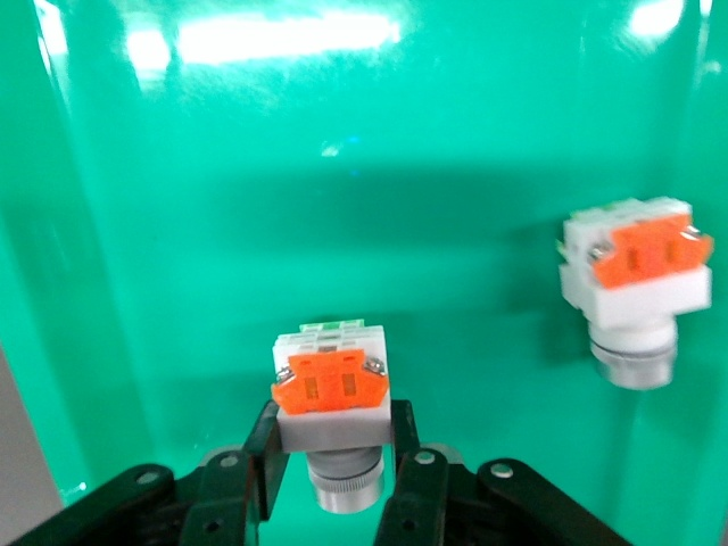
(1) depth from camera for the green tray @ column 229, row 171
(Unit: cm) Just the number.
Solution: 15.8
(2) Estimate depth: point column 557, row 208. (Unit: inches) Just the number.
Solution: 6.4
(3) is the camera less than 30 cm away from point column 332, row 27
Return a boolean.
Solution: True
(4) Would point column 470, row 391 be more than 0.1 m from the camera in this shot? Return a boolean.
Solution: True
